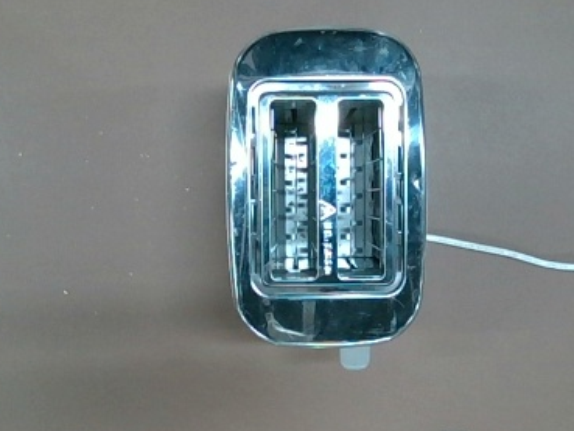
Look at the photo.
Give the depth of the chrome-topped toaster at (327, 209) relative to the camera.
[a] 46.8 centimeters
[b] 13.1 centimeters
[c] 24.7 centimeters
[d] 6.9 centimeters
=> [a] 46.8 centimeters
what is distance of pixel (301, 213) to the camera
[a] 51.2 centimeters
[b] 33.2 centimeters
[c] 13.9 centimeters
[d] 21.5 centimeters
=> [a] 51.2 centimeters
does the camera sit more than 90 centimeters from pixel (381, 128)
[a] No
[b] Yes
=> [a] No
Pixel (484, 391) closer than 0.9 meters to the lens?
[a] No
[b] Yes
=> [b] Yes
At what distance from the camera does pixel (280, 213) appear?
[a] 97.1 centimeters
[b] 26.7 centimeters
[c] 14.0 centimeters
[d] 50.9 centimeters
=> [d] 50.9 centimeters
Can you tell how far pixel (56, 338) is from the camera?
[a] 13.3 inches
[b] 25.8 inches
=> [b] 25.8 inches
